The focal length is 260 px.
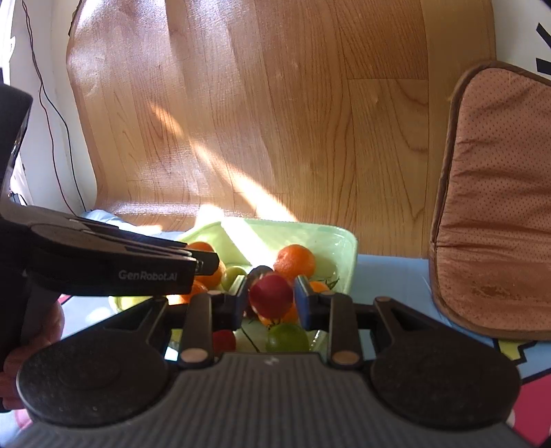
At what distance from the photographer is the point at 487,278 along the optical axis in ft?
0.572

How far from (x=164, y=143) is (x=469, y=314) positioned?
1.407 feet

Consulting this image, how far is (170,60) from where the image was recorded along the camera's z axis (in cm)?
27.7

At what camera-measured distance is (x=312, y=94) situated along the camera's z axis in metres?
0.241

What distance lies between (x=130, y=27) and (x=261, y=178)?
33.0 centimetres

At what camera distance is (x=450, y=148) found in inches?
8.12

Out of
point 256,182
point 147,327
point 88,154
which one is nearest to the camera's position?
point 147,327

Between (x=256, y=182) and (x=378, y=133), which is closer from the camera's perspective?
(x=378, y=133)

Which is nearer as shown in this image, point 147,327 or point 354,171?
point 147,327

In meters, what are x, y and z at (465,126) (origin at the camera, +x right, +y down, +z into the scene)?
(0.188, -0.094, 0.184)

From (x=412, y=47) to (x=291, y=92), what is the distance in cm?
13.7

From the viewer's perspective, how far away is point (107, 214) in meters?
0.416

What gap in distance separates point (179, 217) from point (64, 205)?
0.430 meters

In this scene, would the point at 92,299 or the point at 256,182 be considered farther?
the point at 256,182

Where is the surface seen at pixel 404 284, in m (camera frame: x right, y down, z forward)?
(0.123, 0.057, 0.212)

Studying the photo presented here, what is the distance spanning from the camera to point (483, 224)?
0.700ft

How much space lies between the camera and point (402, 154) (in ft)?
0.787

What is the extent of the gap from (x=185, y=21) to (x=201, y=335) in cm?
35.2

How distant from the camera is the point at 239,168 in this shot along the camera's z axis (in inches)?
12.79

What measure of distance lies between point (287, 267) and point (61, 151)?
657 millimetres

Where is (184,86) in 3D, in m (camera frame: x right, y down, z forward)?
(-0.117, -0.182, 0.291)

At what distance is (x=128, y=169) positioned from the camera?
417 mm

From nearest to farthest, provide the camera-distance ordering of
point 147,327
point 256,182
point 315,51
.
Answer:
1. point 147,327
2. point 315,51
3. point 256,182
